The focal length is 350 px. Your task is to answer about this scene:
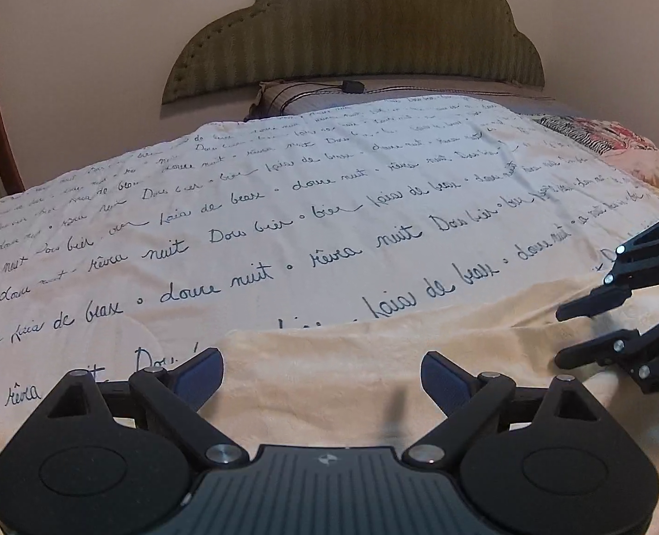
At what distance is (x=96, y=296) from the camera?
0.237 m

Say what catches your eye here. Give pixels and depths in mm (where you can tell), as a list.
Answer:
- green padded headboard (354, 32): 1186 mm
- black cable (315, 91)

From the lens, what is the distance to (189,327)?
0.711 ft

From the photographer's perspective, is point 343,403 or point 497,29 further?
point 497,29

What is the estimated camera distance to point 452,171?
39.2cm

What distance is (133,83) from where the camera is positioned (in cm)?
102.7

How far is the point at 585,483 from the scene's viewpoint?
4.2 cm

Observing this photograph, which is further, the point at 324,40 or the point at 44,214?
the point at 324,40

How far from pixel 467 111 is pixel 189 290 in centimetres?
65.3

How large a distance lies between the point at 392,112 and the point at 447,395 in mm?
615

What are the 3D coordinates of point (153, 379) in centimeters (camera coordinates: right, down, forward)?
(-5.1, 3.2, 8.6)

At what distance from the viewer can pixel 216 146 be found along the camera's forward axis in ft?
1.585

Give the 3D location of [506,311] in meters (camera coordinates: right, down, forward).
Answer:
(0.127, 0.031, 0.223)

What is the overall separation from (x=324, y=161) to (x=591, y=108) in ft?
6.214

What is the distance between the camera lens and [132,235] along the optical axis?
303mm

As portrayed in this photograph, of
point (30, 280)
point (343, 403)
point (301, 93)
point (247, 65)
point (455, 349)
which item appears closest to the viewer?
point (343, 403)

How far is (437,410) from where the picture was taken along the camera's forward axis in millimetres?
170

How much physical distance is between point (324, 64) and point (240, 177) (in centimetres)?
112.5
